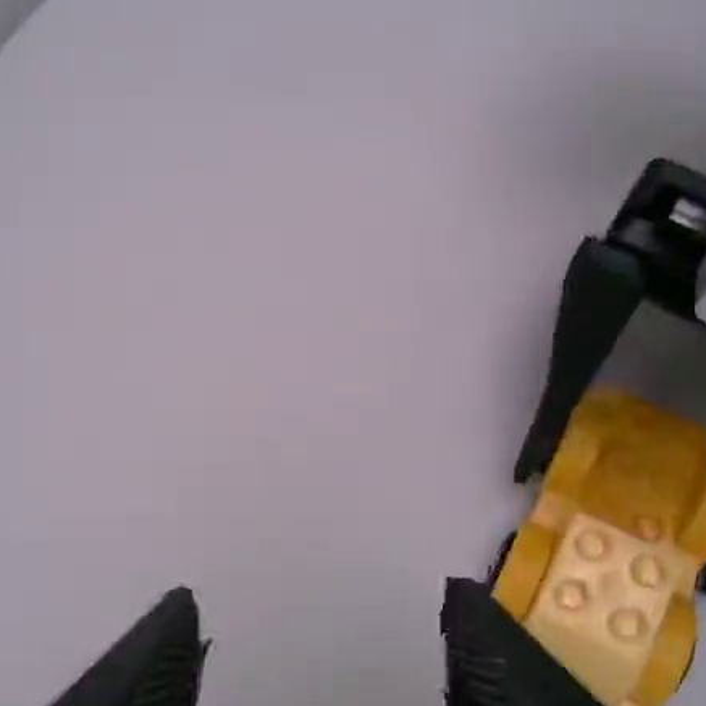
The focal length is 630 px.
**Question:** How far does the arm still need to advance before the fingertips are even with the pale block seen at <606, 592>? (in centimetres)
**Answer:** 6.6 centimetres

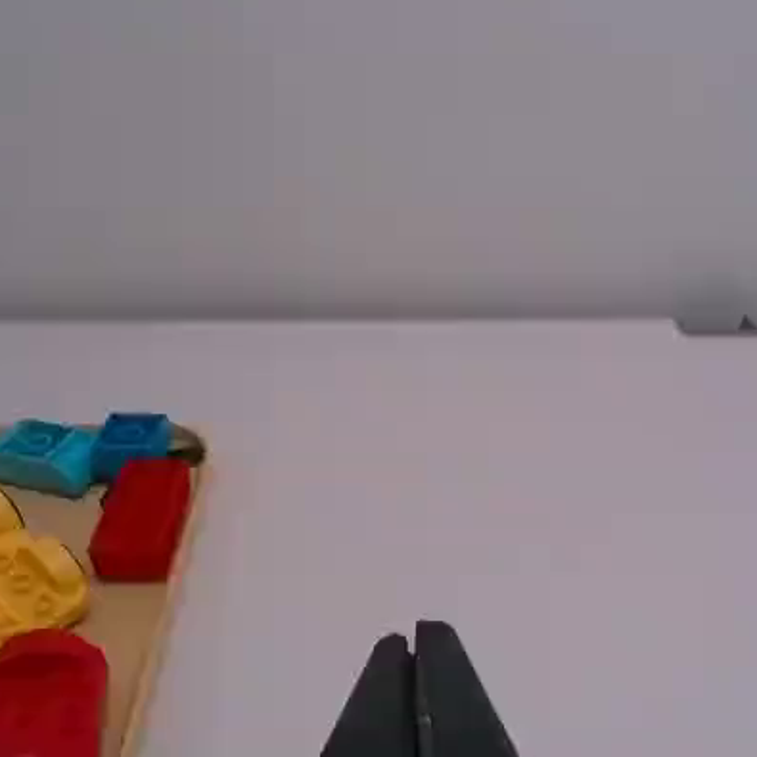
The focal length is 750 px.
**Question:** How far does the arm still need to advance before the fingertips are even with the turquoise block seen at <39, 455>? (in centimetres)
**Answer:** 26.5 centimetres

